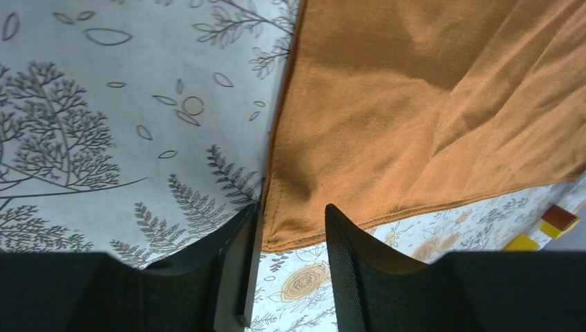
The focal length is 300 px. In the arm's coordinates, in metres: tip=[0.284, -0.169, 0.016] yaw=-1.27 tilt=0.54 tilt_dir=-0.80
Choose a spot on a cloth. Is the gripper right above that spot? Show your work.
Cloth: pixel (432, 117)
Where the gripper would land: (284, 198)
Offset right in the picture: about 0.094 m
Offset up in the picture: about 0.026 m
Picture right, in the arm's axes = (cos(yaw), sin(yaw)) = (cos(-1.27), sin(-1.27)) = (0.296, -0.955)
Picture up, in the arm's axes = (-sin(yaw), cos(yaw)) = (0.955, 0.296)
Move = offset right * picture right + offset up * picture up = 0.094 * (0.296, -0.955) + 0.026 * (0.955, 0.296) = (0.053, -0.082) m
Goal = tip + move = (0.284, -0.169) + (0.053, -0.082) = (0.337, -0.251) m
Distance to move = sqrt(0.053^2 + (-0.082)^2) = 0.098 m
Lined up (within 0.02 m)? 0.098 >= 0.02, so no
